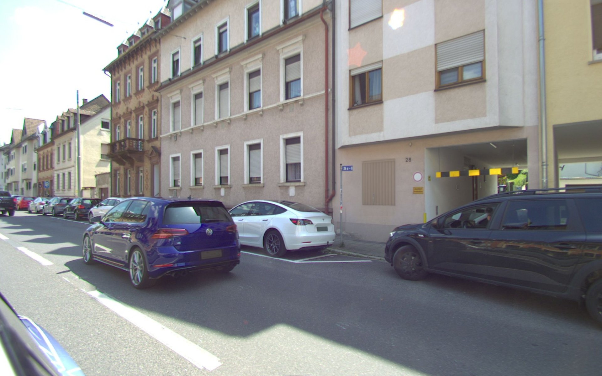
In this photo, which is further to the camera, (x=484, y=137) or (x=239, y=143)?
(x=239, y=143)

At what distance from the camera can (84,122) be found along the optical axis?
33.7 metres

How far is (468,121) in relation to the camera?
8.07 metres

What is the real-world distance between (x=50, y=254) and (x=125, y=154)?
15.8 meters

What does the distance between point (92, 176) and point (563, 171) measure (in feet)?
184

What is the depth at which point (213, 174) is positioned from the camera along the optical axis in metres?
16.5

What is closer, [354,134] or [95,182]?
[354,134]

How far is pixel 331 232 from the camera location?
8.05m

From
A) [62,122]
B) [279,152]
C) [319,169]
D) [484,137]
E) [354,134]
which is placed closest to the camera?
[484,137]

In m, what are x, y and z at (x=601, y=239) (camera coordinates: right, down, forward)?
(3.56, 0.60, 3.64)

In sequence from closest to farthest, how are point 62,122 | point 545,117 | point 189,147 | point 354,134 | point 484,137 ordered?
point 545,117 → point 484,137 → point 354,134 → point 189,147 → point 62,122

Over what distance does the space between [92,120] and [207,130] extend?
82.5 feet

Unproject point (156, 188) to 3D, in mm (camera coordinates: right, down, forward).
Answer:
(-9616, 91, 21542)

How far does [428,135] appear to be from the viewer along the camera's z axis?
9151 millimetres

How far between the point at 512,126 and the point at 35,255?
11952mm

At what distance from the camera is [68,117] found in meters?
36.0

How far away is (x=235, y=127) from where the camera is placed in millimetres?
15221

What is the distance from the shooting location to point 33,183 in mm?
46983

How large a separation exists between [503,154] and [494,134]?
259 inches

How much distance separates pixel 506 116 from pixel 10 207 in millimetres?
28607

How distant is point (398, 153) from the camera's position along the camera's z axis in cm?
981

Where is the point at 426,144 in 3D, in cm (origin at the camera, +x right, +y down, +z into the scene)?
(387, -122, 926)

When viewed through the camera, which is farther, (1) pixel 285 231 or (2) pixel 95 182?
(2) pixel 95 182
